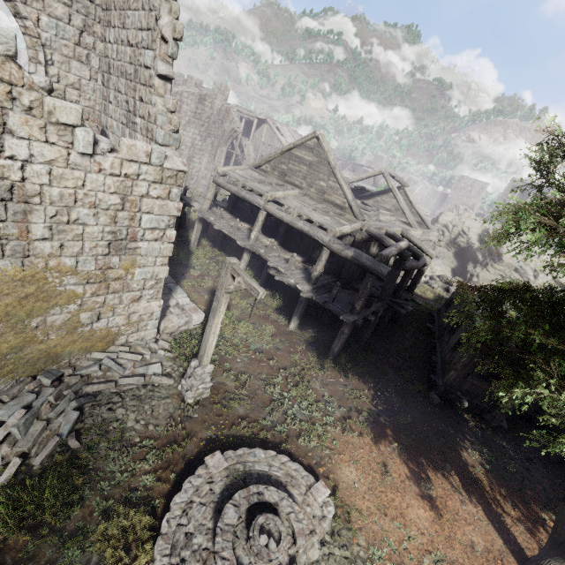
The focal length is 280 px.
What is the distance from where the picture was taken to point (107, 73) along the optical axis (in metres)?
9.32

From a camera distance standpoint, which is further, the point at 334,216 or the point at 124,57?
the point at 334,216

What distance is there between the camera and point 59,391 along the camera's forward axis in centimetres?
750

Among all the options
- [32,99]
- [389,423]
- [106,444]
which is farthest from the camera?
[389,423]

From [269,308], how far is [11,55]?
12214 mm

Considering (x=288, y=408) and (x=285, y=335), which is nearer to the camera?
(x=288, y=408)

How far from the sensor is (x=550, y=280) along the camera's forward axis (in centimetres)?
2512

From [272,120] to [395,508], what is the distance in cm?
4488

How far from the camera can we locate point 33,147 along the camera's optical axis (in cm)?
538

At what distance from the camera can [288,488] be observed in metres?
7.06

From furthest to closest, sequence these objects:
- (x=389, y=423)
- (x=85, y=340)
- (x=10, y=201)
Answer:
(x=389, y=423) > (x=85, y=340) > (x=10, y=201)

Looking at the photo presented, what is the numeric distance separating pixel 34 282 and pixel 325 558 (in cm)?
908

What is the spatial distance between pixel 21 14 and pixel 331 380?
1517cm

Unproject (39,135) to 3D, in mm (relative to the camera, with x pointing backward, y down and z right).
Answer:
(-5348, -2782, -4604)

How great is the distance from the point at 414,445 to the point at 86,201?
1222cm

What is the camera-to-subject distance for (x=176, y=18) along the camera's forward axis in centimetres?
724

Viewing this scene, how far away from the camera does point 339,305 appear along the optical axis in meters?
12.3

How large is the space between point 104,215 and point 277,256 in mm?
8910

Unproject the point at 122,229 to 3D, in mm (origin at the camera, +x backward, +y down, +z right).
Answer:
(-7324, -1385, -4154)

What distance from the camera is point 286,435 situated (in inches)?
343

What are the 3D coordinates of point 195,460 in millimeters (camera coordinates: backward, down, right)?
(-7320, 4610, -2253)

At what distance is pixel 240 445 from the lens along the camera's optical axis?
26.3 feet

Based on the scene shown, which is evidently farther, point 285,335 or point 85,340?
point 285,335
